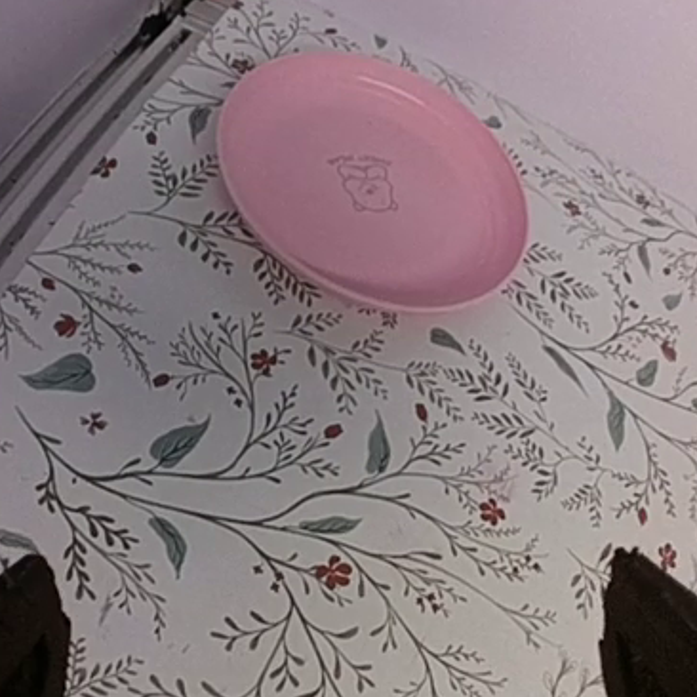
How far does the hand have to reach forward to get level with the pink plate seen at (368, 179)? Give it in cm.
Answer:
About 31.9 centimeters
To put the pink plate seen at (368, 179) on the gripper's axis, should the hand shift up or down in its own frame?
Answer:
Down
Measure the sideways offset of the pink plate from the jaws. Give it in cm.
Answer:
Right by 2.1 centimeters
